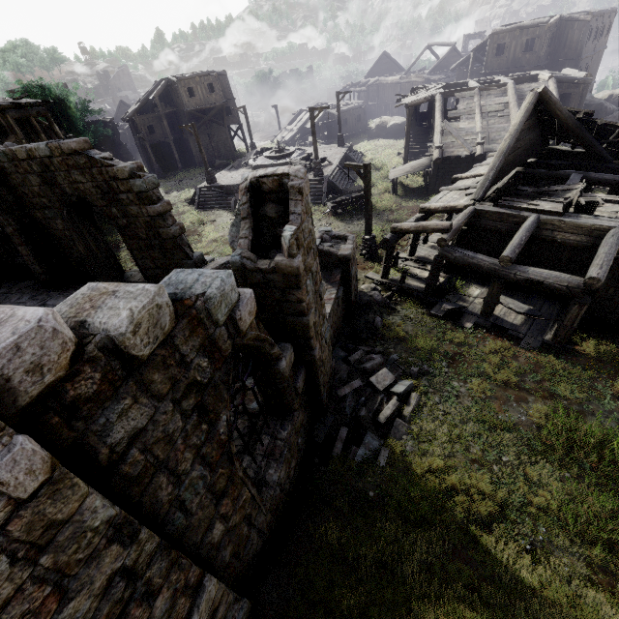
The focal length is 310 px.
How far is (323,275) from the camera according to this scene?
35.9 feet

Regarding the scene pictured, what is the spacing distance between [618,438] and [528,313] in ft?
18.4

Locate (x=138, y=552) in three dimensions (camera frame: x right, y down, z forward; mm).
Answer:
(-1249, 1779, 2264)

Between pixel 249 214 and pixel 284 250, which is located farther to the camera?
pixel 249 214

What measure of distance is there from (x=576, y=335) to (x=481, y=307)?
120 inches

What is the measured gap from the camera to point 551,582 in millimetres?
4910

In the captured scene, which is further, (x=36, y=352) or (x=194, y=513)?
(x=194, y=513)

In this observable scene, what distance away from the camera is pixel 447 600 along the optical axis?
14.6 ft

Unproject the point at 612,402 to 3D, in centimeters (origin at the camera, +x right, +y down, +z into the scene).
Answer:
(819, 252, 836)

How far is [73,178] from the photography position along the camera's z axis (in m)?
11.8

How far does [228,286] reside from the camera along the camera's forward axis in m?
3.74

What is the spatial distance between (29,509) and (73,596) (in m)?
0.71

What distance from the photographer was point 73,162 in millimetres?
11344

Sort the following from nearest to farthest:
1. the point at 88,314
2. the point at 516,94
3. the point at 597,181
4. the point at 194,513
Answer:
1. the point at 88,314
2. the point at 194,513
3. the point at 597,181
4. the point at 516,94

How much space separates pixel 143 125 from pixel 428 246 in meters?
38.6

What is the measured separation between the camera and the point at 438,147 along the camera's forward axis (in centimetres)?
2095

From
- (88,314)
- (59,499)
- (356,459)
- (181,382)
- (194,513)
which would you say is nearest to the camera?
(59,499)

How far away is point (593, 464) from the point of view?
6785mm

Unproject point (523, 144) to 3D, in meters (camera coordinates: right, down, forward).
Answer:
(9.85, -7.58, 14.23)

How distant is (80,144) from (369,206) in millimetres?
11997

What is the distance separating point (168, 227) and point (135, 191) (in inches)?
63.2

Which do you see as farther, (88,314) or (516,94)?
(516,94)

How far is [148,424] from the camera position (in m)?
2.72
